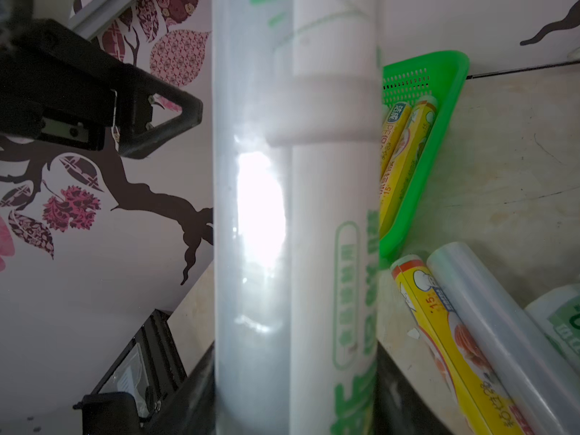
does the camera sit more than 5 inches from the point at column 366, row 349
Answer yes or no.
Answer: no
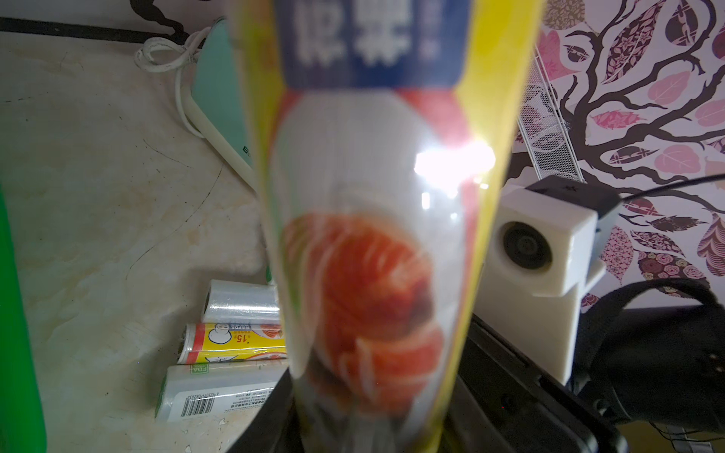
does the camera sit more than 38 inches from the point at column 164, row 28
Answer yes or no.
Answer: no
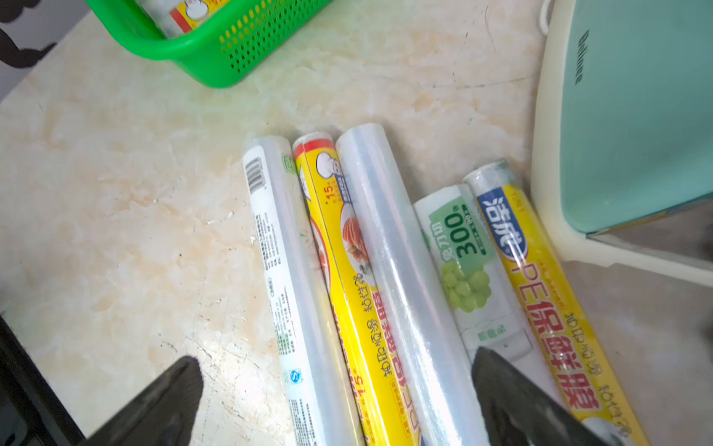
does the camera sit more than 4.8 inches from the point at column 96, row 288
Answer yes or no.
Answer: yes
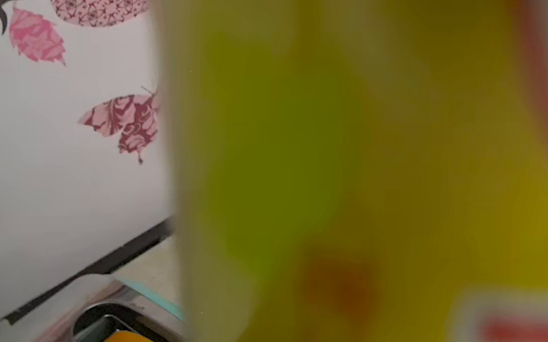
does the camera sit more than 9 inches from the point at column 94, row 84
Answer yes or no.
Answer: yes
